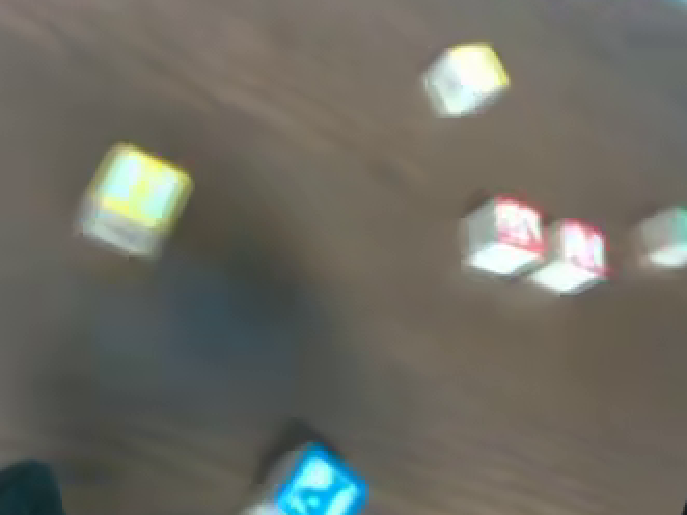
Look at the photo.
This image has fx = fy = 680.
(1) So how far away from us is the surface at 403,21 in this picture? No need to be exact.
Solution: It's about 44cm away.
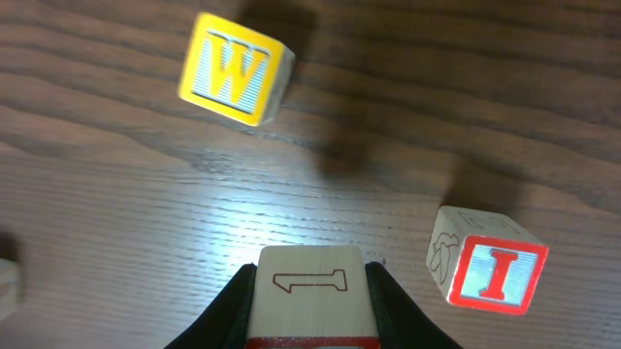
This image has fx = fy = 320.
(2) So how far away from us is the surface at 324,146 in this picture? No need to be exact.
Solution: It's about 14cm away.
